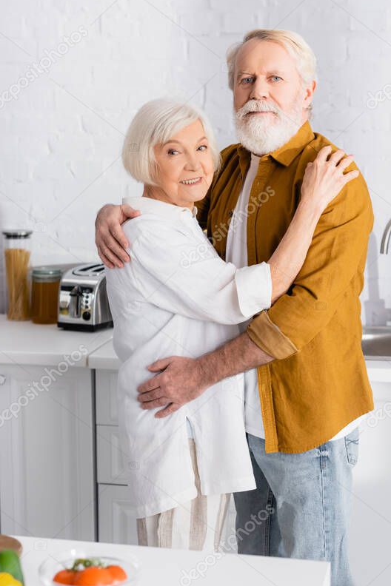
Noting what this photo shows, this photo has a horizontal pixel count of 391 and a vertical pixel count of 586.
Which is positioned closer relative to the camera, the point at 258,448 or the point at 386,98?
the point at 258,448

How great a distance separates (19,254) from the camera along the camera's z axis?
2672 millimetres

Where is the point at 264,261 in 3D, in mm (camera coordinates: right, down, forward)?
(146, -67, 1782)

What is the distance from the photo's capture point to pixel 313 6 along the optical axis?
248cm

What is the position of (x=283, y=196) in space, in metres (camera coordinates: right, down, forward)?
(0.19, -0.20, 1.77)

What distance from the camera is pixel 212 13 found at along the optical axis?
2559mm

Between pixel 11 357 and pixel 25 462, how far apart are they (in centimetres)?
31

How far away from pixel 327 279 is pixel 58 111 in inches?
54.5

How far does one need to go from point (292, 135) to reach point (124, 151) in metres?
0.36

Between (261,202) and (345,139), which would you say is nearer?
(261,202)

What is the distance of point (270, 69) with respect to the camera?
172 centimetres

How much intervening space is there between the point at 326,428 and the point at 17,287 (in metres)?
1.30

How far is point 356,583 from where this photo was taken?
2293 mm

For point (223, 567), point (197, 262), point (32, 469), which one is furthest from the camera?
point (32, 469)

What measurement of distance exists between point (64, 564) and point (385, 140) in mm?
1832

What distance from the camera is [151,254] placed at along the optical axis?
1654 millimetres

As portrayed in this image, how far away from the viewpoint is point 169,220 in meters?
1.69

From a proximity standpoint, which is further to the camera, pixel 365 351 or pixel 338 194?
pixel 365 351

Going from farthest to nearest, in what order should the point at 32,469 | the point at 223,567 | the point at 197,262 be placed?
the point at 32,469
the point at 197,262
the point at 223,567

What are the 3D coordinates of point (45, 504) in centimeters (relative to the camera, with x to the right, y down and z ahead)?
(-42, 59, 236)

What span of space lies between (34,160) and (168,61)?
55cm

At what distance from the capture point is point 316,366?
1.73m

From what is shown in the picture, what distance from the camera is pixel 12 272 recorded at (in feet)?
8.76
